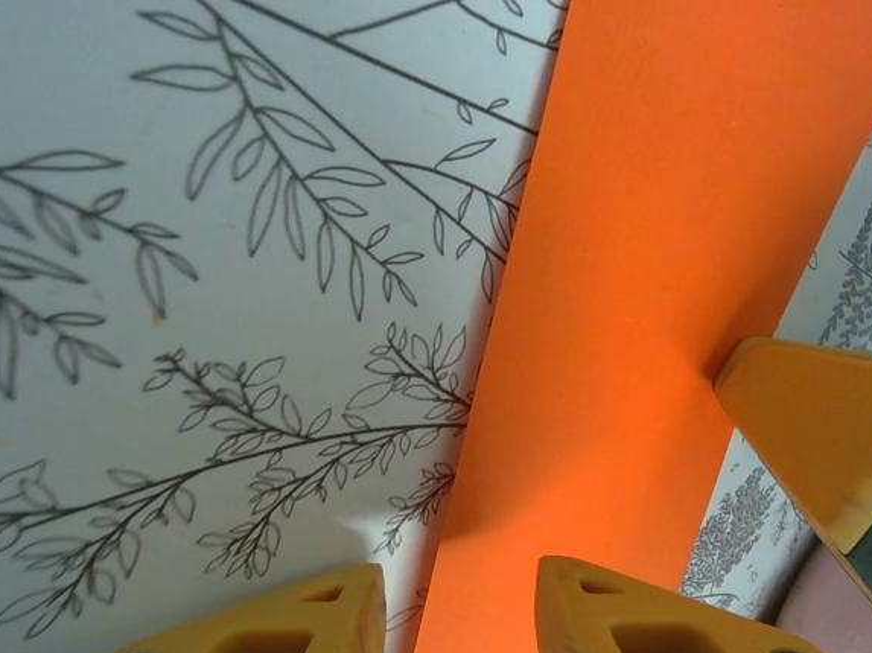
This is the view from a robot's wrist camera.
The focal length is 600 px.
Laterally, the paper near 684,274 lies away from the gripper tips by 4.2 centimetres to the right.
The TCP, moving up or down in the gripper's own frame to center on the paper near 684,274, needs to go 3.9 centimetres up.
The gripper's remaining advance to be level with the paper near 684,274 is 4.1 centimetres.
